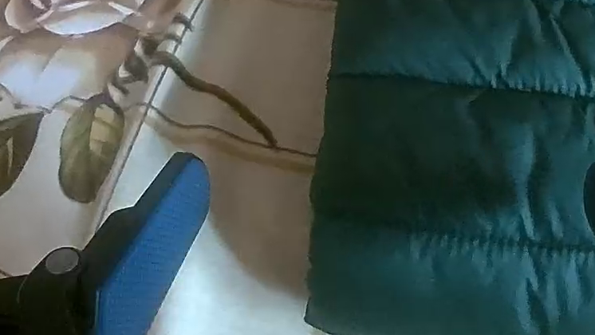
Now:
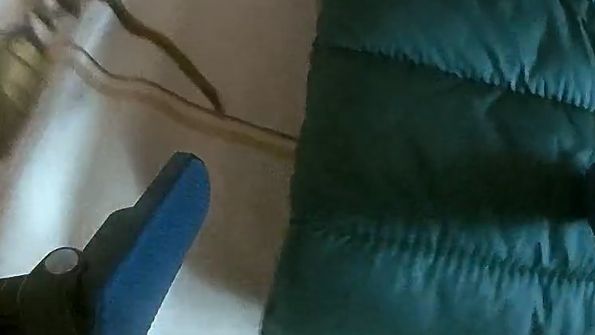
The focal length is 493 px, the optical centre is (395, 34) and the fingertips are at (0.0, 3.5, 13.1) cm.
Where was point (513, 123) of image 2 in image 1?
[491, 116]
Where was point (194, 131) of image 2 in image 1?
[251, 162]
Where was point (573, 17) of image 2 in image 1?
[546, 17]
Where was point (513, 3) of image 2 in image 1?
[488, 14]
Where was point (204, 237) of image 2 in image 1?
[263, 247]
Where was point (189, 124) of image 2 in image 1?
[247, 157]
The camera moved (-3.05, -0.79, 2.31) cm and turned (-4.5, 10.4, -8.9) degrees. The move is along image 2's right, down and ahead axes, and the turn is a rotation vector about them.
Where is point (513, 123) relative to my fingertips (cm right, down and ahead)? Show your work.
Same point in image 1: (491, 116)
Lens distortion: small
Corrected for the turn = (491, 116) rotated by (4.5, -10.4, 8.9) degrees = (390, 82)
Parallax in x = 390 - 513 = -123 px
Pixels from centre = 390 - 395 = -5 px
Depth = (focal length * move right - pixels from centre * move ahead) / parallax = (493 * (-3.05) - (-5) * 2.31) / (-123) = (-1503.65 - (-11.55)) / (-123) = -1492.1 / (-123) = 12.1 cm
Right of the camera = (x - centre x) * depth / focal length = (513 - 395) * 12.1 / 493 = 2.9 cm
Down from the camera = (y - centre y) * depth / focal length = (123 - 34) * 12.1 / 493 = 2.2 cm
From the fingertips = (right, down, depth) - fingertips = (2.9, 2.2, 12.1) - (0.0, 3.5, 13.1) = (2.9, -1.3, -1.0) cm
Between the fingers? maybe
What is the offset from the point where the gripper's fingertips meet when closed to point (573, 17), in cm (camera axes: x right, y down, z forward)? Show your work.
Same point in image 1: (546, 17)
Lens distortion: small
Corrected for the turn = (546, 17) rotated by (4.5, -10.4, 8.9) degrees = (457, -4)
Parallax in x = 457 - 573 = -116 px
Pixels from centre = 457 - 395 = 62 px
Depth = (focal length * move right - pixels from centre * move ahead) / parallax = (493 * (-3.05) - 62 * 2.31) / (-116) = (-1503.65 - 143.22) / (-116) = -1646.87 / (-116) = 14.2 cm
Right of the camera ~ 5.4 cm
Down from the camera ~ -0.5 cm
From the fingertips = (right, down, depth) - fingertips = (5.4, -0.5, 14.2) - (0.0, 3.5, 13.1) = (5.4, -4.0, 1.1) cm
Between the fingers? no
